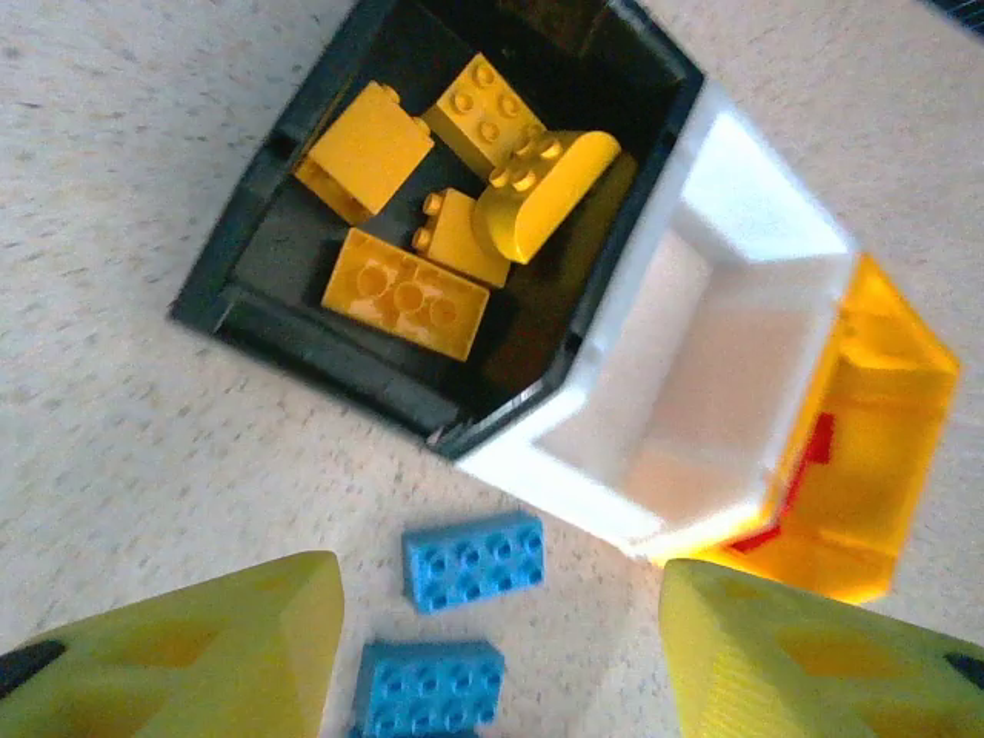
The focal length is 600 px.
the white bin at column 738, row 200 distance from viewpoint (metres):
0.290
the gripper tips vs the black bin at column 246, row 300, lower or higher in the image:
lower
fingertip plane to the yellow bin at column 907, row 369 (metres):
0.249
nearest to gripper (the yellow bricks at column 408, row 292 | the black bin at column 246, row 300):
black bin
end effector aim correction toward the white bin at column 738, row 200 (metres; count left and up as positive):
[-0.115, 0.014]
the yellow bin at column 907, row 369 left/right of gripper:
right
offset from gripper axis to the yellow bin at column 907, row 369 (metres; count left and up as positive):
[-0.240, -0.087]
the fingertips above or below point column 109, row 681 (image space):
above
